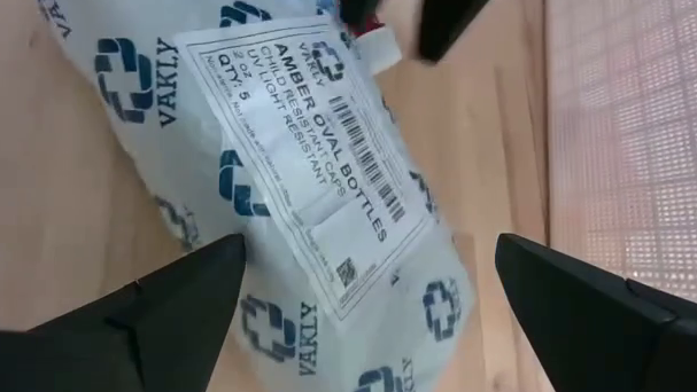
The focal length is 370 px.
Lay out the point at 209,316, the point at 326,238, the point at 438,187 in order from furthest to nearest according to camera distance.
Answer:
the point at 438,187
the point at 326,238
the point at 209,316

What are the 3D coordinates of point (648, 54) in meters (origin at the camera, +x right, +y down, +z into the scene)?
(0.218, -0.103, 0.269)

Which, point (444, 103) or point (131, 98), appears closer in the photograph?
point (131, 98)

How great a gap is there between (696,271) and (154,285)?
28.0cm

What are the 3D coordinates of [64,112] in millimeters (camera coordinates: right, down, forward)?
(-100, -29, 130)

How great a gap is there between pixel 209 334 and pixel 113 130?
9.6 cm

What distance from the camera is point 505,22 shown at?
1.038 feet

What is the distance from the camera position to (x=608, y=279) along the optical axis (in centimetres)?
7.7

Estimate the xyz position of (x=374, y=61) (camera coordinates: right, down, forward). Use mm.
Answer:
(13, -68, 187)

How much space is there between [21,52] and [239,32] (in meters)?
0.08

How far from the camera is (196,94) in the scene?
0.329ft

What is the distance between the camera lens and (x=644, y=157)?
25.3cm

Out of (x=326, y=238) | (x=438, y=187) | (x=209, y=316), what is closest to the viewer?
(x=209, y=316)

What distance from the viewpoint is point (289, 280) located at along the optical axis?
10.6cm

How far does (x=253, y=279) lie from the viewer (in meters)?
0.11

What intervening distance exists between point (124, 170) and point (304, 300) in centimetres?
8.7

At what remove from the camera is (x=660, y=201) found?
23.8 cm

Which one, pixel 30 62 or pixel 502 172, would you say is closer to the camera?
pixel 30 62

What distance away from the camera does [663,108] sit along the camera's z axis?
252mm

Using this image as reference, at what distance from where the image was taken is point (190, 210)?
4.46 inches

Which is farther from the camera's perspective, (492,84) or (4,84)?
(492,84)

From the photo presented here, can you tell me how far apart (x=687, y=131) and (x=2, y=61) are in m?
0.35

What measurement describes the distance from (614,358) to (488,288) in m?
0.18
